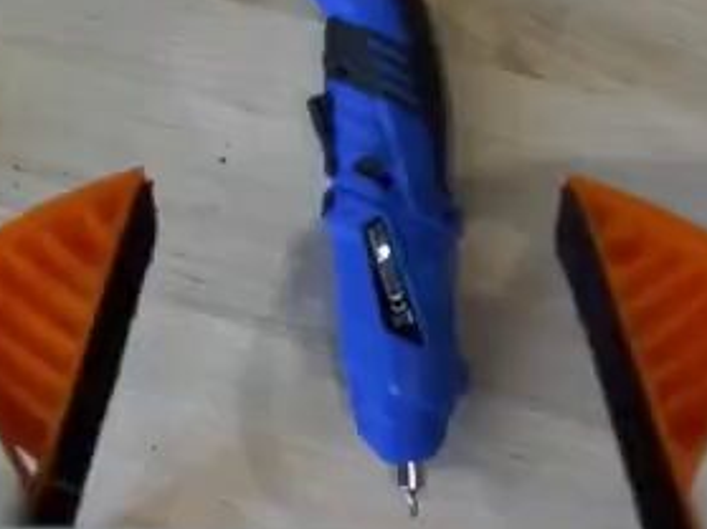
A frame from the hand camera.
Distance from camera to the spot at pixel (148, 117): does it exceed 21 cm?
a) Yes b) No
a
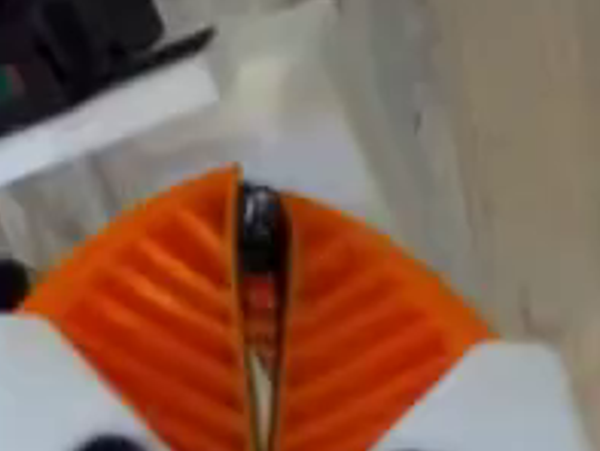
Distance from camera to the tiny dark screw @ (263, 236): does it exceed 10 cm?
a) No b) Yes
b
